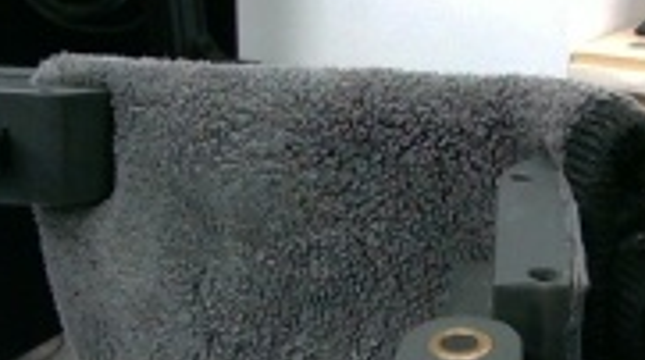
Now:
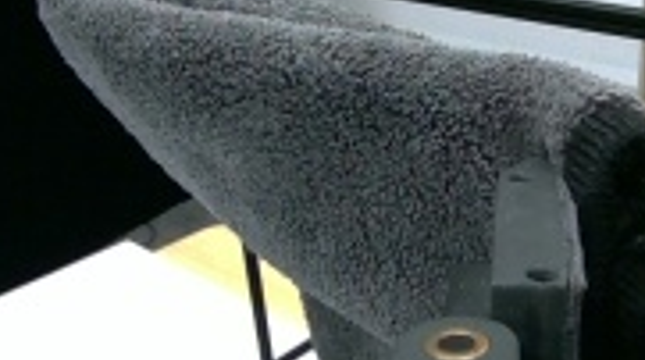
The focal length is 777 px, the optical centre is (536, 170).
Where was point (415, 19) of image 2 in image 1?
hidden
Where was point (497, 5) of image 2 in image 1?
hidden
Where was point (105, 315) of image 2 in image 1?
out of view
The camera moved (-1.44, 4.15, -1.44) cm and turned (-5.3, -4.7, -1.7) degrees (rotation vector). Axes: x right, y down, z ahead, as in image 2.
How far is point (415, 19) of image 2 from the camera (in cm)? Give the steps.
Match in image 1: hidden, so can't triangulate
Depth ≈ 184.4 cm
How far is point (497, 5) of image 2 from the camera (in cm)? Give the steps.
Match in image 1: hidden, so can't triangulate
Depth ≈ 127.1 cm
